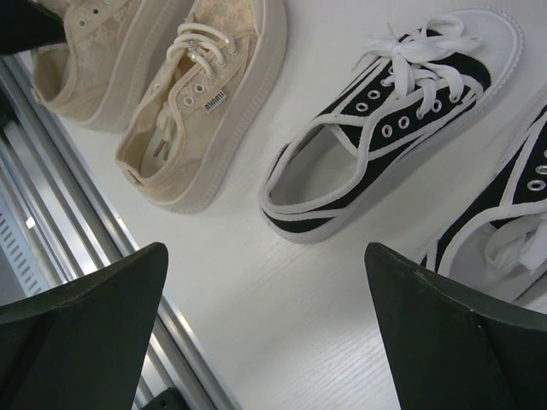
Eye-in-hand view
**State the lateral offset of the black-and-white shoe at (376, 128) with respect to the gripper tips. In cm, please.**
7.4 centimeters right

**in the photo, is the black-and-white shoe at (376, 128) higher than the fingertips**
Yes

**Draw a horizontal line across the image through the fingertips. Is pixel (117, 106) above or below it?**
Above

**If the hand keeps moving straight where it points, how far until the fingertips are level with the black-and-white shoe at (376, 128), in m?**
Roughly 0.107 meters

